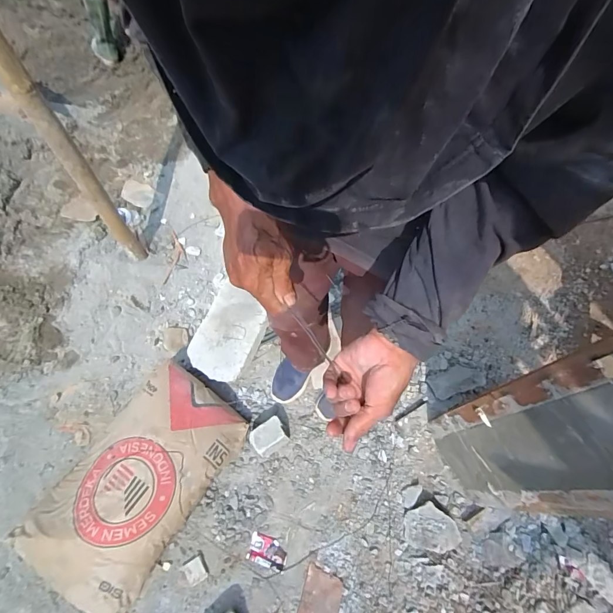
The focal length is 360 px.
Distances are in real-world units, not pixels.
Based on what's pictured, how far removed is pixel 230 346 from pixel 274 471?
1.343ft

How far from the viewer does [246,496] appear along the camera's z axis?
107.8 cm

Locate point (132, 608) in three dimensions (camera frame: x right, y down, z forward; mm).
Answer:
(-436, 761, 938)

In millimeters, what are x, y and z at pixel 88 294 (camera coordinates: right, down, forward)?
(-745, -43, 1289)

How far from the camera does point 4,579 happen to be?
0.95 meters

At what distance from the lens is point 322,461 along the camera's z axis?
1.13 m

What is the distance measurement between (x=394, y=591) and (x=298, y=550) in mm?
280

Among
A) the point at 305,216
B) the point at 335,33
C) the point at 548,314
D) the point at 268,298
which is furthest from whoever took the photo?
the point at 548,314

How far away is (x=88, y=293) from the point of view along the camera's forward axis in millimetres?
1291

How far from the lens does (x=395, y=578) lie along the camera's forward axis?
3.239 ft

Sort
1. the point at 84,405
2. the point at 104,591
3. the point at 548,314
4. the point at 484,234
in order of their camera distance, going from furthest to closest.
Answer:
1. the point at 548,314
2. the point at 84,405
3. the point at 104,591
4. the point at 484,234

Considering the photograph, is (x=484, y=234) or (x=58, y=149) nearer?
(x=484, y=234)

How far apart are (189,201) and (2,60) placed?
81.3 centimetres

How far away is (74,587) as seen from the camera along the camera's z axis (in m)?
0.85

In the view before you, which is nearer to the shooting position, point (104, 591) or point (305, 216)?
point (305, 216)

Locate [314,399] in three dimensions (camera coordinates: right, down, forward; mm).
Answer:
(30, 309, 1209)

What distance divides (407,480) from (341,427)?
0.83 metres

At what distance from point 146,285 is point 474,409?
3.767ft

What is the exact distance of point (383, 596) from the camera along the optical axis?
38.13 inches

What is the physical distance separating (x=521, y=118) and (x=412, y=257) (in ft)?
0.70

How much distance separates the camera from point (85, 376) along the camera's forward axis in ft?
3.97

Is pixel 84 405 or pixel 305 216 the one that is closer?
pixel 305 216

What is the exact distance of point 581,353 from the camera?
55.3 centimetres
